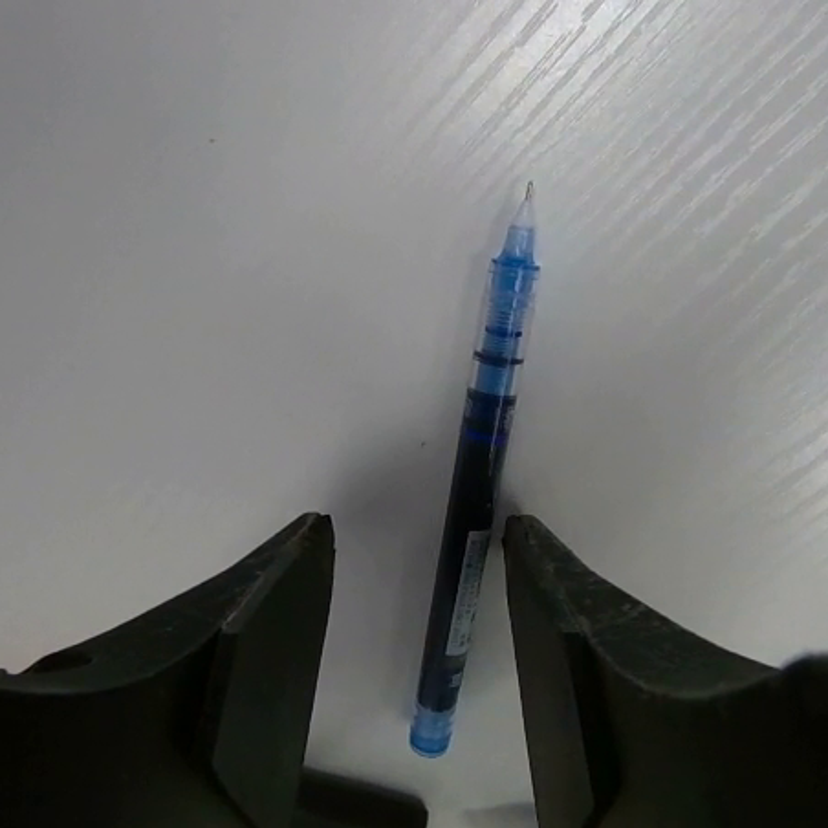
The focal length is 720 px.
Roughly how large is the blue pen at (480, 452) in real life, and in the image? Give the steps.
Real size ~ 12.3 cm
Opposite edges: (423, 755), (531, 183)
Size in the image = sqrt((531 - 423)**2 + (755 - 183)**2) = 582 px
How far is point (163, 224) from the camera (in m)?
0.14
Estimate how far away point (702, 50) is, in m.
0.12
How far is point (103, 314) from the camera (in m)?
0.15
